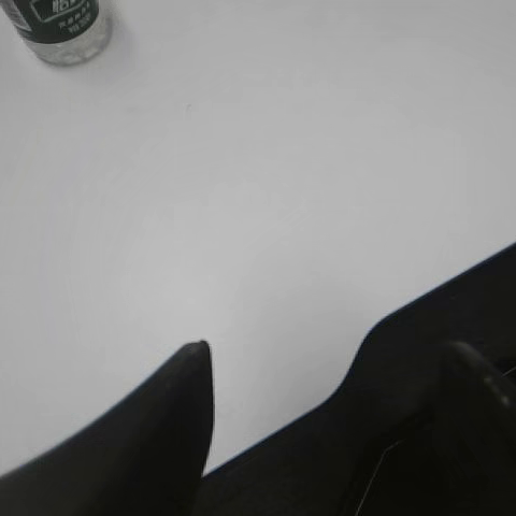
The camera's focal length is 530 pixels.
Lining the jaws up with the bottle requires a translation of 6.6 in to the left and 3.0 in up.
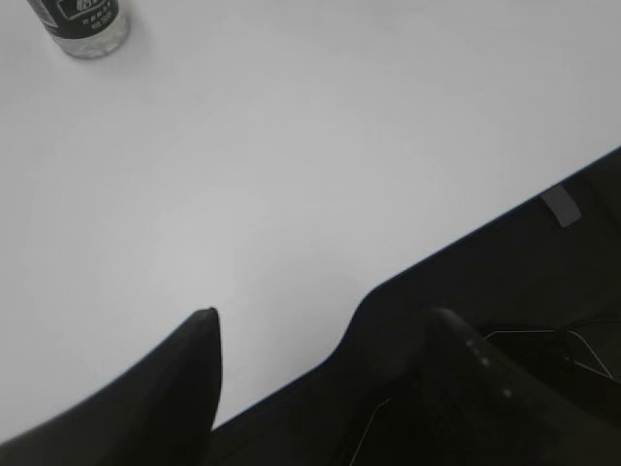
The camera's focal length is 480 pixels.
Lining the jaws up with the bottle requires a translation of 6.6 in to the left and 3.0 in up.
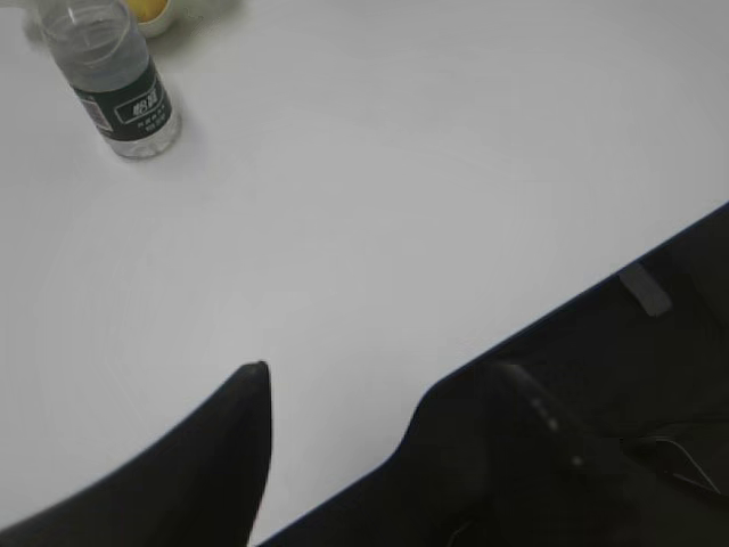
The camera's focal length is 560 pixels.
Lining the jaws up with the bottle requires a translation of 6.9 in to the left and 2.8 in up.
